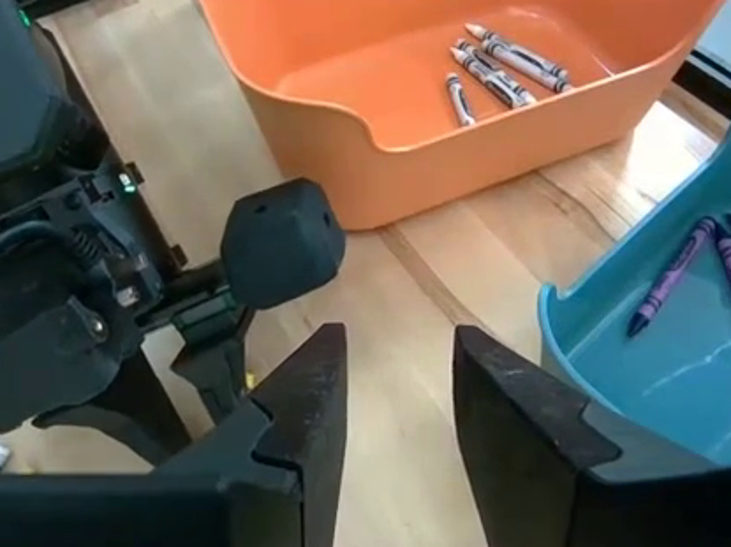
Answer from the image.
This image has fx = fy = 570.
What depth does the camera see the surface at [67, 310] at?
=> 0.158 metres
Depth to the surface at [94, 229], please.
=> 0.190 metres
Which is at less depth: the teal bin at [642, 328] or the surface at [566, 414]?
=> the surface at [566, 414]
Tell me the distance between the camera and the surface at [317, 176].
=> 0.289 metres
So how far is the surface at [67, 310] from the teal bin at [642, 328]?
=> 0.262 metres
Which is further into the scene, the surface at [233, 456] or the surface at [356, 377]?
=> the surface at [356, 377]
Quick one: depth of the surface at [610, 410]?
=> 0.073 metres
